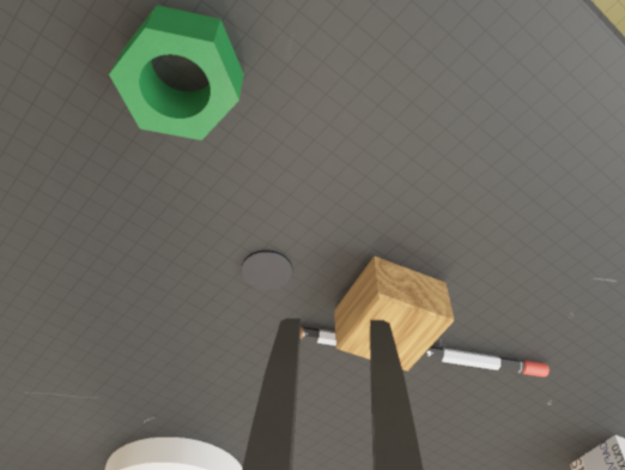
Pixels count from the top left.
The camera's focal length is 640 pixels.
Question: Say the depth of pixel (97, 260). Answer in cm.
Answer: about 30.3 centimetres

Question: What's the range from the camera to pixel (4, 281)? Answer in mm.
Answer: about 311 millimetres

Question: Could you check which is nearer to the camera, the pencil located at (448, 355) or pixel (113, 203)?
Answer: pixel (113, 203)

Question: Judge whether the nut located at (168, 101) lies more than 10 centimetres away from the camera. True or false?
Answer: true

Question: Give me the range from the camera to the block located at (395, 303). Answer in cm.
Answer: about 28.3 centimetres

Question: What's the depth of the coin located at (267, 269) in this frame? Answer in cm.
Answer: about 30.3 centimetres

